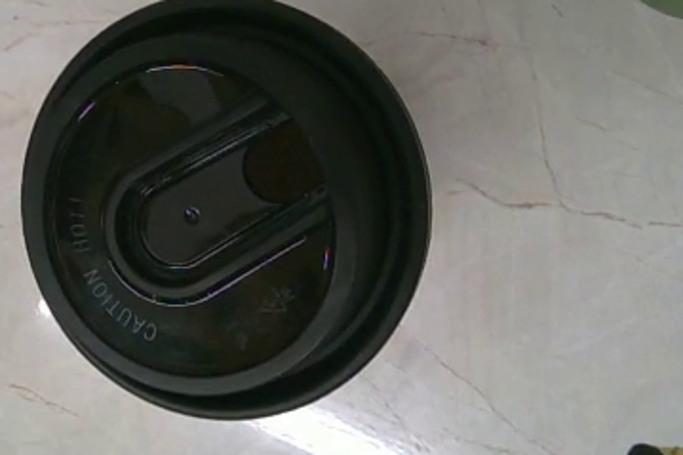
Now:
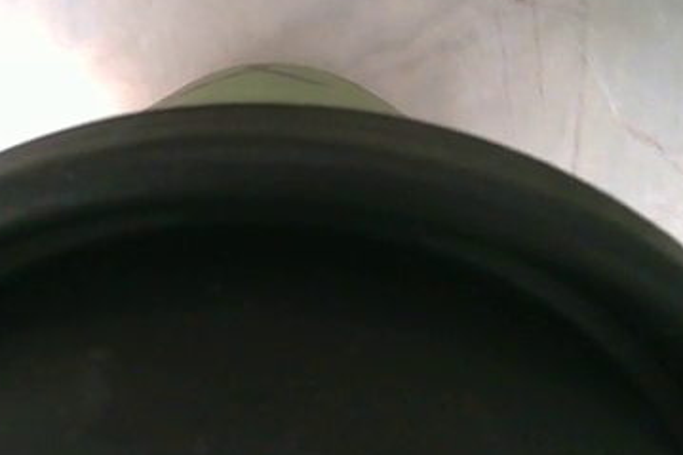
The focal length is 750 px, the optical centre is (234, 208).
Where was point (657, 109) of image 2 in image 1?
[593, 102]
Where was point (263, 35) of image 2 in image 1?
hidden
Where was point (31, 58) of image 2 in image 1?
hidden
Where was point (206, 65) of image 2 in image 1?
hidden
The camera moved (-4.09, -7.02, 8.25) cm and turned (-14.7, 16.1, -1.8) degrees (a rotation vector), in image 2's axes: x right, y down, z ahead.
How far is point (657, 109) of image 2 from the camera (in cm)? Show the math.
Match in image 1: (593, 102)
Lens distortion: small
Without the rotation = (593, 102) rotated by (14.7, -16.1, 1.8) degrees = (379, -80)
Disparity in x = 379 - 657 = -278 px
Pixels from centre = 379 - 234 = 145 px
Depth = (focal length * move right - pixels from centre * move ahead) / disparity = (750 * (-4.09) - 145 * 8.25) / (-278) = (-3067.5 - 1196.25) / (-278) = -4263.75 / (-278) = 15.3 cm
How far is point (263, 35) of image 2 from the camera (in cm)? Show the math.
Match in image 1: hidden, so can't triangulate
Depth by eye: about 15.2 cm
